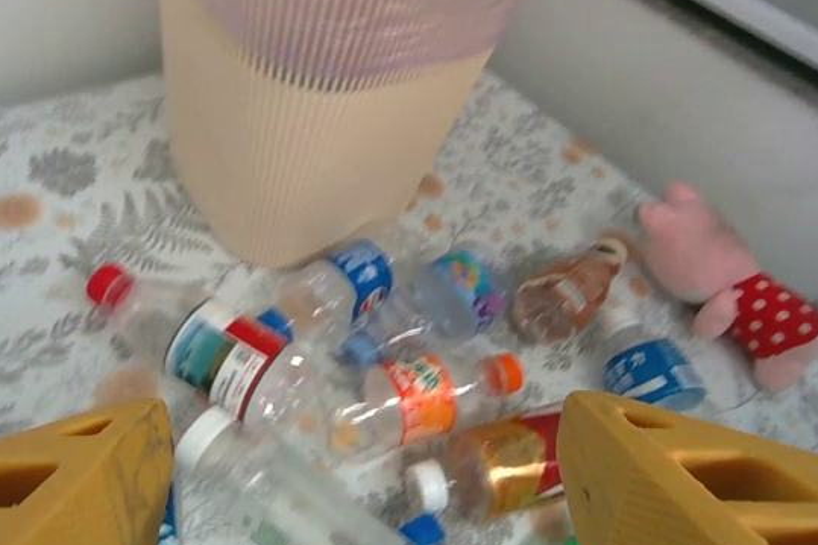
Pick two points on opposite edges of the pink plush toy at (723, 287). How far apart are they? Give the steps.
Real size ≈ 7.8 cm
Edge pixels: (695, 317), (753, 257)
Size in the image = √((753 - 695)² + (317 - 257)²) = 83 px
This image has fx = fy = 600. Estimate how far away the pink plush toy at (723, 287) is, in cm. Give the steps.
Depth = focal length × real size / size in the image = 600 × 7.8 / 83 = 56.4 cm
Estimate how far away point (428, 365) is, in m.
0.417
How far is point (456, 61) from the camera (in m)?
0.405
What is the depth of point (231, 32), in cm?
36.4
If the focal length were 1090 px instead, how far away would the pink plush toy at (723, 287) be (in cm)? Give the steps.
Depth = focal length × real size / size in the image = 1090 × 7.8 / 83 = 102.4 cm
